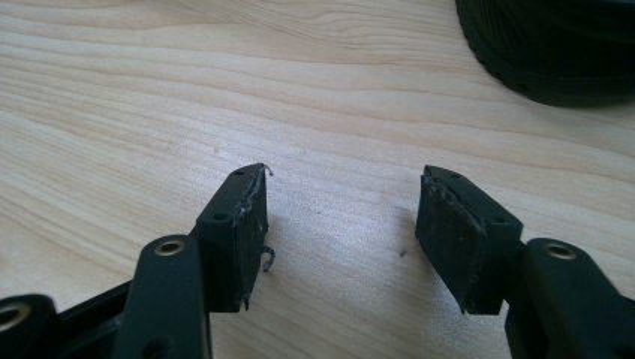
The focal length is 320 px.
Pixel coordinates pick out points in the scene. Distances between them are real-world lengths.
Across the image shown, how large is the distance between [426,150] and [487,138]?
2.6 cm

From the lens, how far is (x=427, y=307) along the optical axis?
0.314ft

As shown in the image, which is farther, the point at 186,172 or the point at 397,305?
the point at 186,172

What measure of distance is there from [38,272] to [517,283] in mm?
131

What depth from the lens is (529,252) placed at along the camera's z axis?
0.061 metres

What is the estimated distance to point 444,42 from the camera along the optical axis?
6.07 inches

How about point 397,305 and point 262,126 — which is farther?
point 262,126

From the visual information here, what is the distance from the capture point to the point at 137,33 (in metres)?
0.156

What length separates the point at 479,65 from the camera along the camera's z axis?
0.147 metres

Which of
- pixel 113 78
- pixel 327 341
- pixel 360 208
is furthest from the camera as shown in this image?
pixel 113 78

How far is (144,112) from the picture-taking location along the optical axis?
13.1cm

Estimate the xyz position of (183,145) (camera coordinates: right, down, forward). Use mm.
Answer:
(-50, -13, 123)

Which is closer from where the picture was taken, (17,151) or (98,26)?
(17,151)

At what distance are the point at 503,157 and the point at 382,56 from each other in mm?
69

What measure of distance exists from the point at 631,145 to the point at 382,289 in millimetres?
116

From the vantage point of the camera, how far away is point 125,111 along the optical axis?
13.1 centimetres

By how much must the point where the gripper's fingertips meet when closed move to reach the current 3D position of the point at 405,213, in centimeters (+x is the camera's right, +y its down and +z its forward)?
(2.2, 0.8, 0.0)

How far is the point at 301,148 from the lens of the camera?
12.3 cm

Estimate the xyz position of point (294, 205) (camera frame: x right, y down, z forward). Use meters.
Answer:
(-0.007, 0.009, 0.111)

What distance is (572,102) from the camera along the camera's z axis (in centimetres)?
13.6

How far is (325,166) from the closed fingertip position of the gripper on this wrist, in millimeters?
13

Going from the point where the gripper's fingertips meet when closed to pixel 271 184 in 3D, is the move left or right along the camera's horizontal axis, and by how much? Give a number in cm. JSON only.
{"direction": "left", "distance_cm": 2.4}

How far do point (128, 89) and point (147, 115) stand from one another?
0.063ft

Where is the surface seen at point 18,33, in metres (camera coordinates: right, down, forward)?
(-0.142, -0.071, 0.155)

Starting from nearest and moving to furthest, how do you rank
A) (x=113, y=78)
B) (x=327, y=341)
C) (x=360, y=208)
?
1. (x=327, y=341)
2. (x=360, y=208)
3. (x=113, y=78)

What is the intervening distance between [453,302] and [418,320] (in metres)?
0.013

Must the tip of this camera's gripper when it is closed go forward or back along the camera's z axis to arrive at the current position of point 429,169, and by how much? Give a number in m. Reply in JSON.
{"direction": "back", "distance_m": 0.022}
